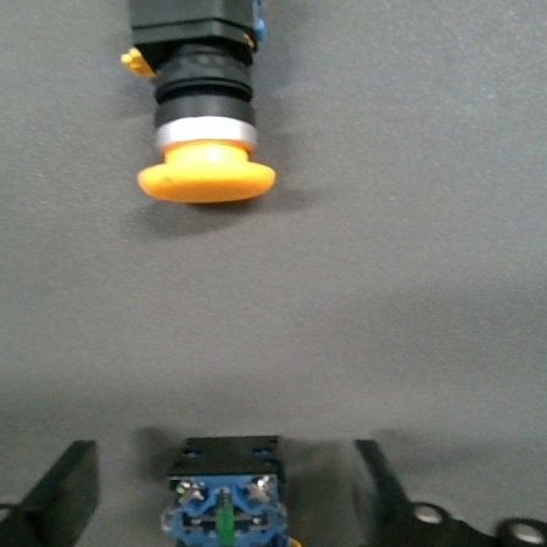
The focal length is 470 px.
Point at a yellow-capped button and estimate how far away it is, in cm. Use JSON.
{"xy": [201, 171], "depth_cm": 12.4}
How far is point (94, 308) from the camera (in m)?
0.163
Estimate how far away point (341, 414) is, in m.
0.161
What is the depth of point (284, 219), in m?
0.155
